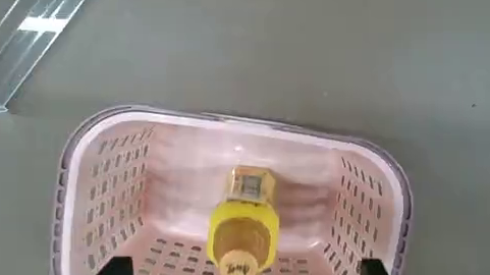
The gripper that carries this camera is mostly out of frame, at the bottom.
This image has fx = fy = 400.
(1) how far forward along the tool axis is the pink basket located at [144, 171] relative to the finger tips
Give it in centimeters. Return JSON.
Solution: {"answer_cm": 32.0}
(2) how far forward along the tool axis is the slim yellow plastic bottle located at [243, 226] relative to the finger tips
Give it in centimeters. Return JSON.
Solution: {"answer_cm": 16.1}
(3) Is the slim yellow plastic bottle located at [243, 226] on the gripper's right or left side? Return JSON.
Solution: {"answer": "left"}
